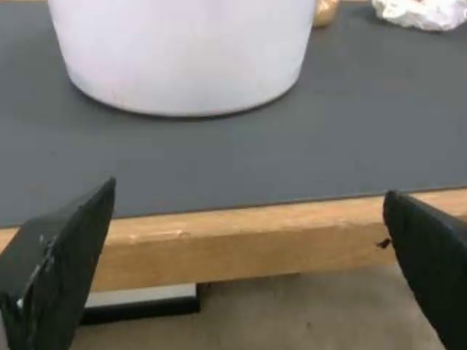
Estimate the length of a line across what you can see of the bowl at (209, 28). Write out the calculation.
Physical size ≈ 17.6 cm
Opposite edges: (55, 28), (311, 28)
Size in the image = 311 − 55 = 256 px
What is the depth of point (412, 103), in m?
0.25
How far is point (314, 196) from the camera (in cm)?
17.5
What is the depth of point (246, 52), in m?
0.22
